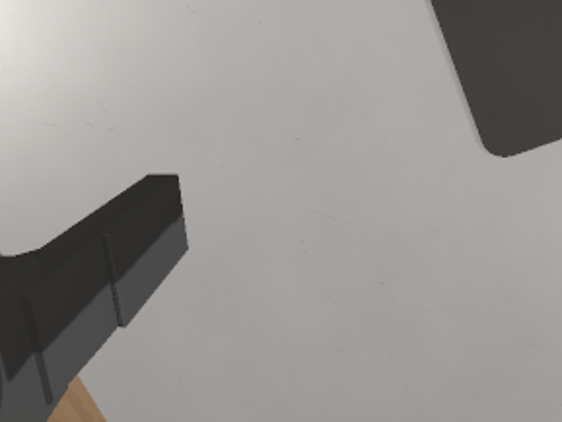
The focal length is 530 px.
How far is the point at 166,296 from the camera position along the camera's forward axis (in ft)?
0.958

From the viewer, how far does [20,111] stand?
0.867ft

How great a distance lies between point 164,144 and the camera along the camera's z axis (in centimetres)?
25.5

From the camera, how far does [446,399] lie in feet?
0.926

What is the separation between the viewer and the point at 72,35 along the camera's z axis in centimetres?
24.2
